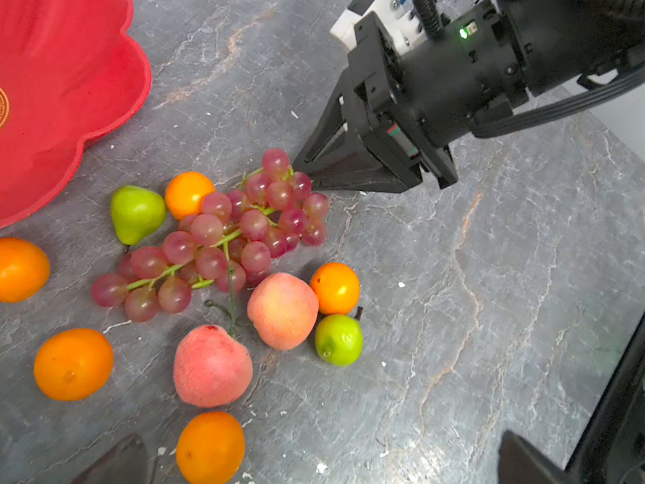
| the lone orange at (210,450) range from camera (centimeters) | 17 |
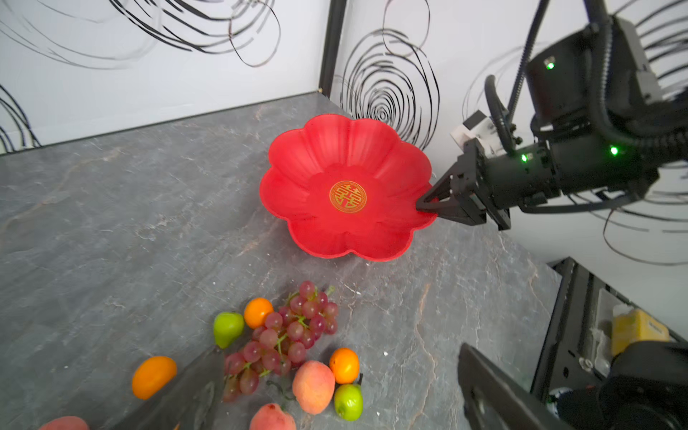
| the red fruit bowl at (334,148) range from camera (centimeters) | 41 |
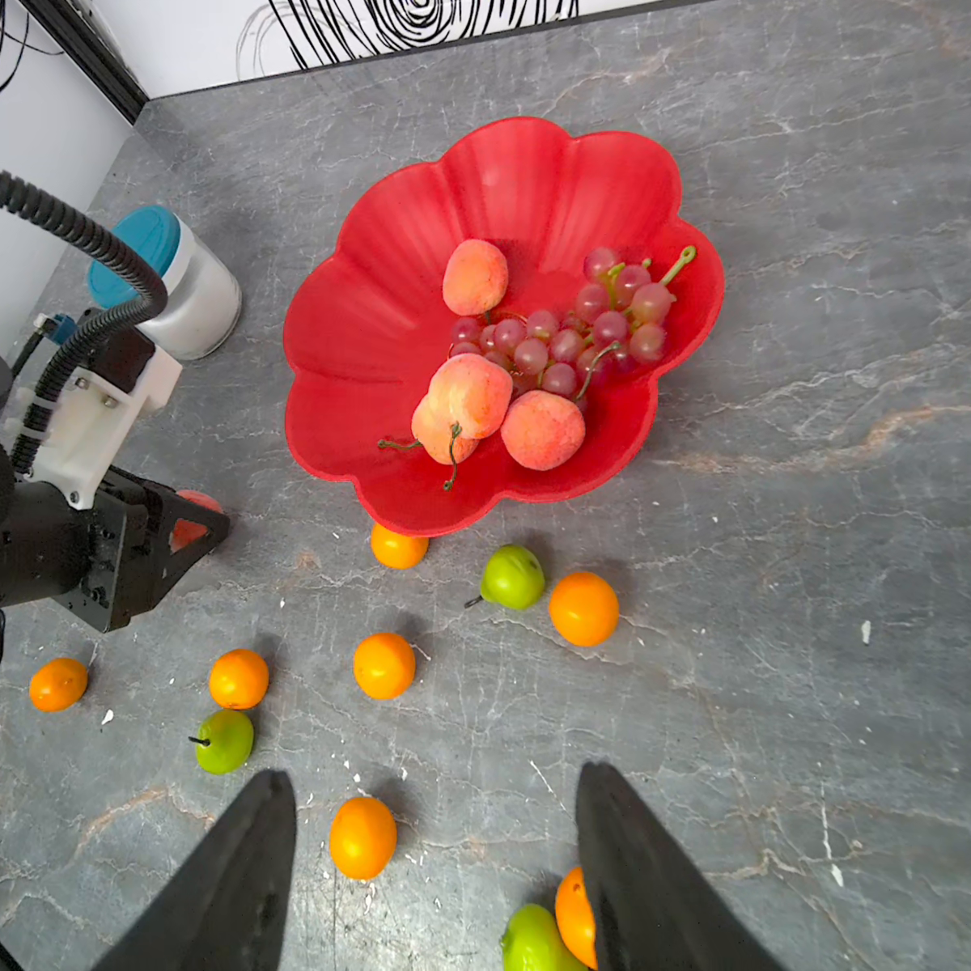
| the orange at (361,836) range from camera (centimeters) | 25 |
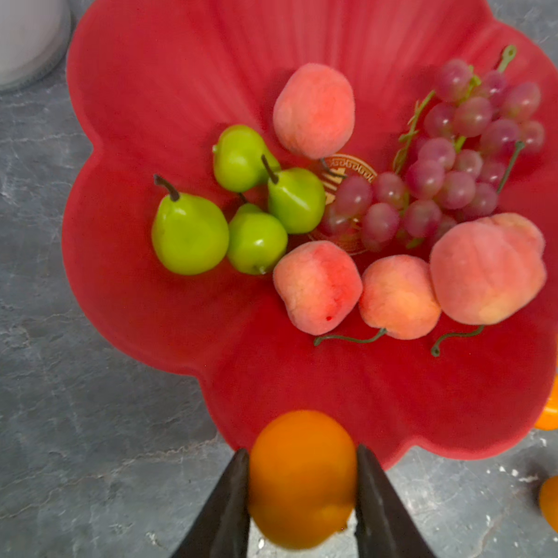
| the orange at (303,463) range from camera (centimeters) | 8 |
